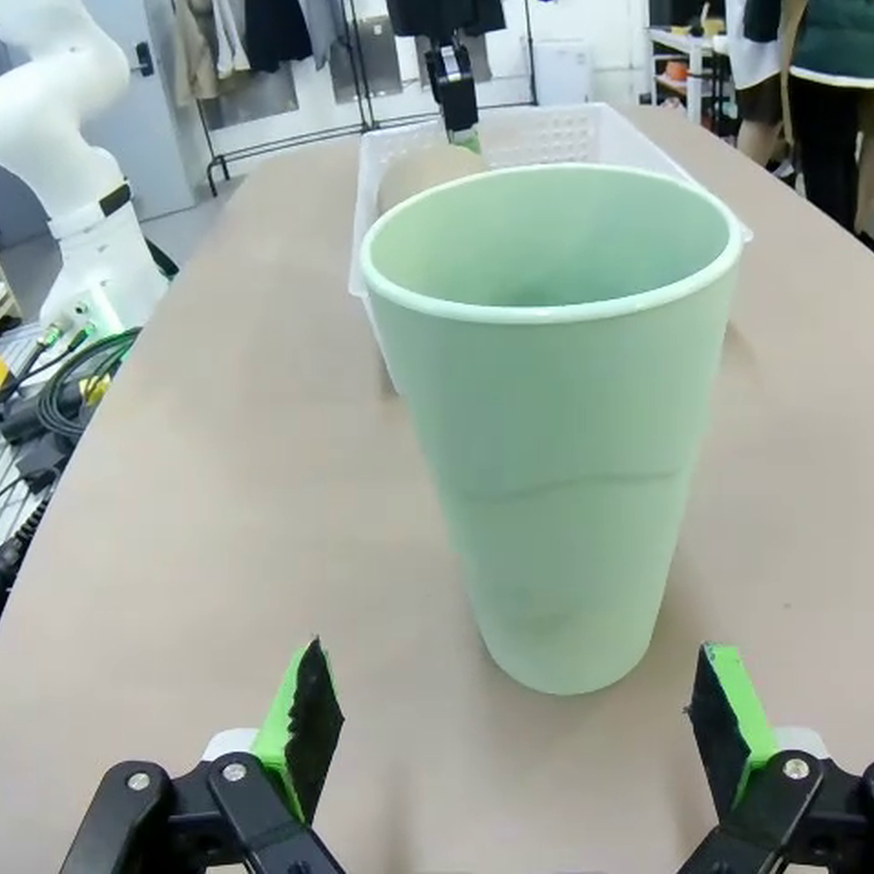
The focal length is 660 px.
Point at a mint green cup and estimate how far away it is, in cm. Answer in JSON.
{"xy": [566, 258], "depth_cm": 18.2}
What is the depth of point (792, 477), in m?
0.293
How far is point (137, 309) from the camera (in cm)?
74.0
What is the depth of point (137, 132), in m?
3.076
